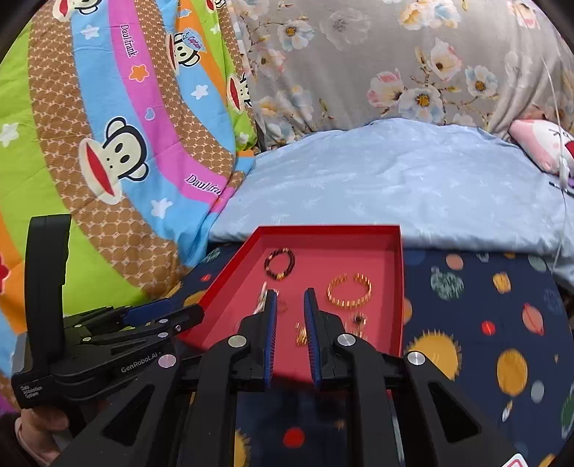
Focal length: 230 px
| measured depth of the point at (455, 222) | 30 cm |
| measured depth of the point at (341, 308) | 27 cm |
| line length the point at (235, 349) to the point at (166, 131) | 67 cm |
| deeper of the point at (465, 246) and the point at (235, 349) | The point at (465, 246) |
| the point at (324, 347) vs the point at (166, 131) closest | The point at (324, 347) |
